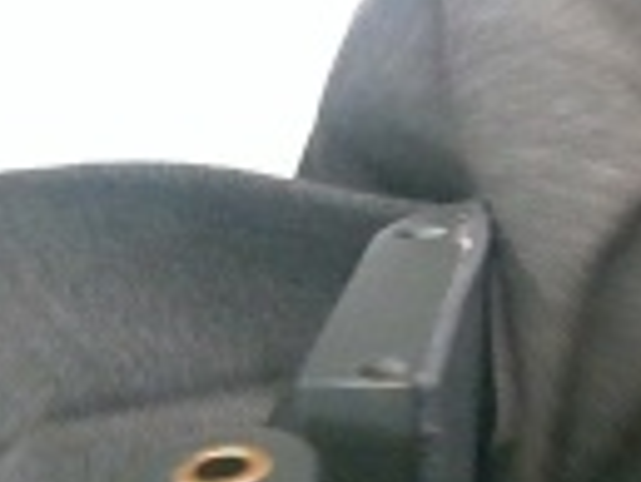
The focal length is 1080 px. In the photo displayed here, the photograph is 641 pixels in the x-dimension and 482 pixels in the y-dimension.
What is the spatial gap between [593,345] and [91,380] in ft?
0.271

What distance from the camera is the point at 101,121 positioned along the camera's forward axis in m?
0.270

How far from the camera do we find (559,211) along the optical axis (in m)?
0.148

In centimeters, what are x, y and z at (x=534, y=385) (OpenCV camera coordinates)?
(2.6, 1.8, 13.3)

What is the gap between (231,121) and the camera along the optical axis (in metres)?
0.251

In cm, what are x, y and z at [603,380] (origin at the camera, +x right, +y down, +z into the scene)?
(3.6, 1.8, 13.6)

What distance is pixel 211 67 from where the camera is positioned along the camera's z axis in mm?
263

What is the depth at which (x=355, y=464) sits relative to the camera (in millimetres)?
83

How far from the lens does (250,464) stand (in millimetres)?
78

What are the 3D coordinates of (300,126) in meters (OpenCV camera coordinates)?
(-0.003, -0.024, 0.241)

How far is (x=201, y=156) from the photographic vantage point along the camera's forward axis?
0.249 meters

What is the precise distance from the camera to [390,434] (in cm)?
8.2

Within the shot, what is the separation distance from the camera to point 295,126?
24.2cm
